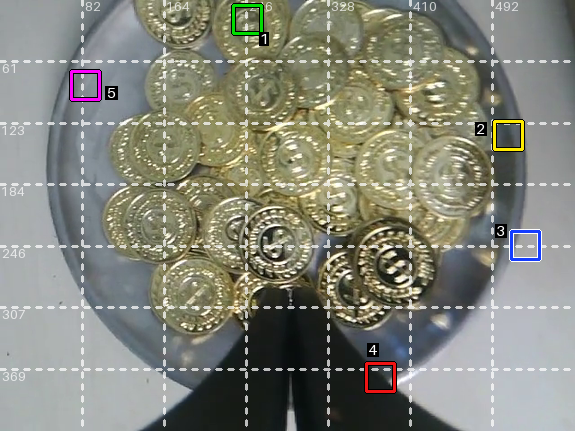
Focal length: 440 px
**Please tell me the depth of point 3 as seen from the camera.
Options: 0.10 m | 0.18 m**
0.18 m

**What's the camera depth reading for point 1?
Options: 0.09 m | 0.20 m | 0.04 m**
0.20 m

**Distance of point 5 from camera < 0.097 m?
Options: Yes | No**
No

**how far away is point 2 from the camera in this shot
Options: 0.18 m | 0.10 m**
0.18 m

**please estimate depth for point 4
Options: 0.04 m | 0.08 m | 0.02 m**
0.08 m

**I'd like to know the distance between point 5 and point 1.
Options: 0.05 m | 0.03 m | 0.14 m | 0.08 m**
0.08 m

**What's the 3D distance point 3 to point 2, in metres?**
0.05 m

